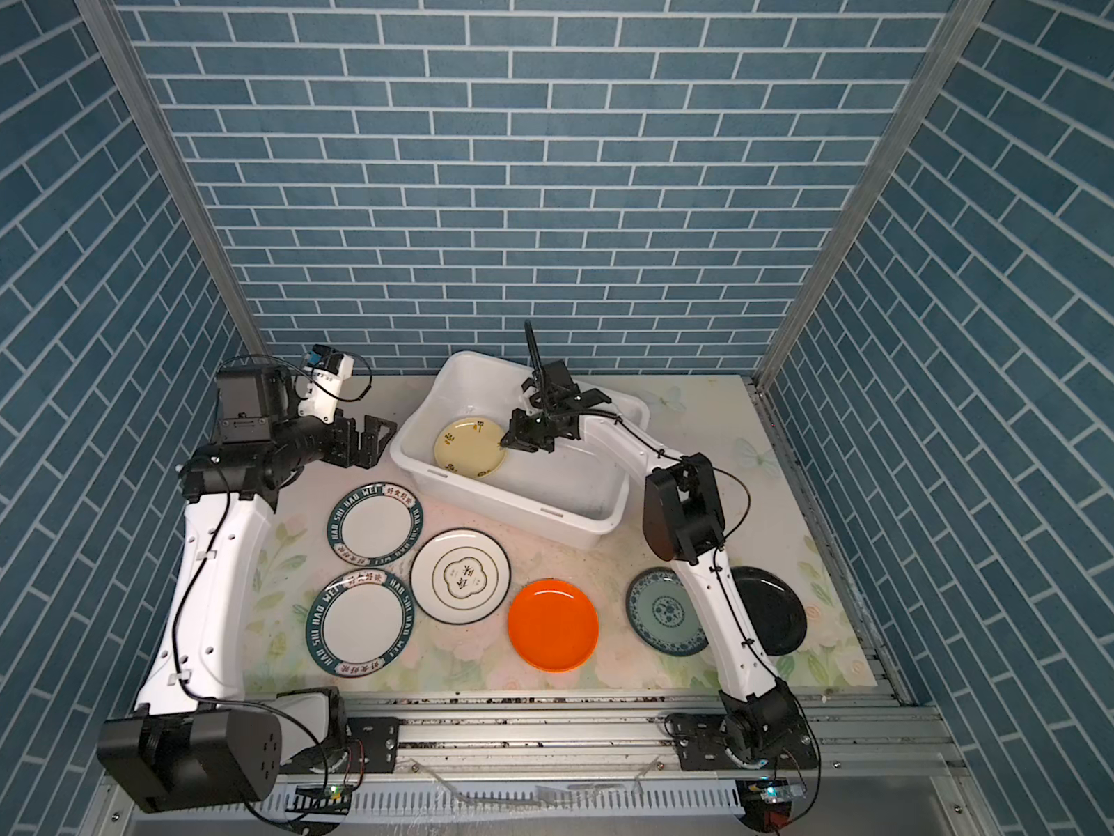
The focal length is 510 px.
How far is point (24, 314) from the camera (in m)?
0.606
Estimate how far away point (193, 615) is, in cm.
41.3
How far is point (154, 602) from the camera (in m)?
0.835
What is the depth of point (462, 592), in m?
0.895
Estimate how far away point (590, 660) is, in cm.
82.6
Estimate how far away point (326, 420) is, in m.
0.643
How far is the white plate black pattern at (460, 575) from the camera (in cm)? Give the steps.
Edge pixels: (425, 611), (496, 539)
Actual size ≈ 17.6 cm
Size in the image = √((496 - 425)² + (611 - 539)²) = 101 px
Distance from the camera = focal length × actual size / size in the image = 510 × 17.6 / 101 = 88.9 cm
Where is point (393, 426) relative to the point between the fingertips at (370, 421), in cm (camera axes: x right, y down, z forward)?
4.2, 0.7, -3.4
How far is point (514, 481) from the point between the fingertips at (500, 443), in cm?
8.4
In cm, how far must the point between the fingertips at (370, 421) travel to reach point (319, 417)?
10.7
